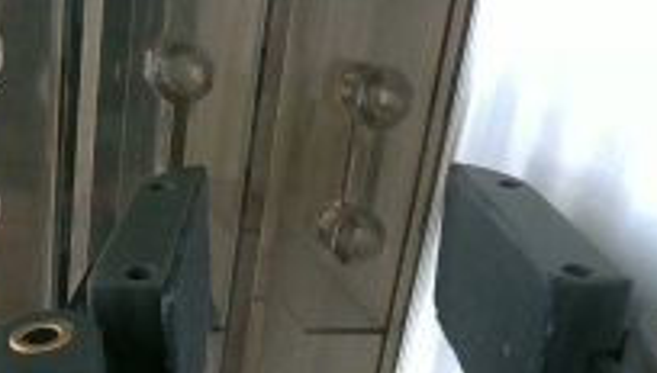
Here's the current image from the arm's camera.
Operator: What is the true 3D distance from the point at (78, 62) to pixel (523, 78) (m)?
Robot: My estimate is 0.074m.
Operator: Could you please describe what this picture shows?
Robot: Two dark grey gripper fingers are in front of a brownish, glossy panelled surface with clear, faceted, knob-like fittings, beside a bright white area on the right.
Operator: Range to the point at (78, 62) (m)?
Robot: 0.112m.
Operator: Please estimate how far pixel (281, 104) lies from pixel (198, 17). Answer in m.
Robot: 0.020m or so.
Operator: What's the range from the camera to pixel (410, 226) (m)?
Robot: 0.140m.
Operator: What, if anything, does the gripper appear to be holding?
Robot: Nothing is clearly held.
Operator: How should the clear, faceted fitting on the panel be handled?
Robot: It should be grasped gently and without excessive force, as it may be slippery or brittle.
